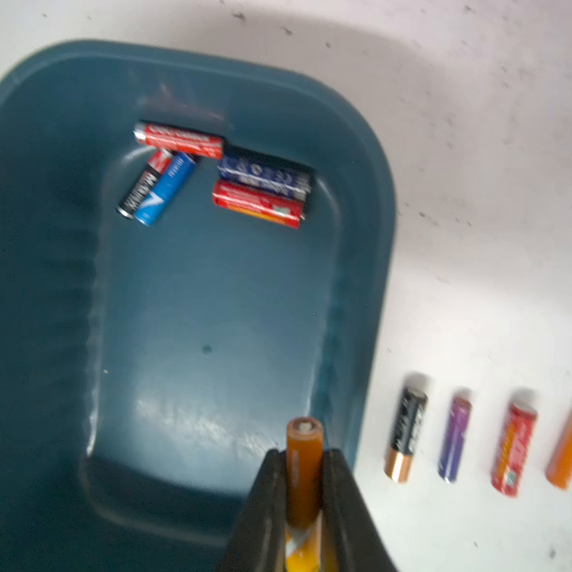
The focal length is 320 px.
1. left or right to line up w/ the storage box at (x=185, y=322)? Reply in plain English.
Hmm, left.
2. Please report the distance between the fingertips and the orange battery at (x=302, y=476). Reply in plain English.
Around 12 millimetres, I'd say.
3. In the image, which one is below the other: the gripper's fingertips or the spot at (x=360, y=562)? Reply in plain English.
The spot at (x=360, y=562) appears below the gripper's fingertips in the image.
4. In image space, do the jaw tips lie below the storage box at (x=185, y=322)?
Yes.
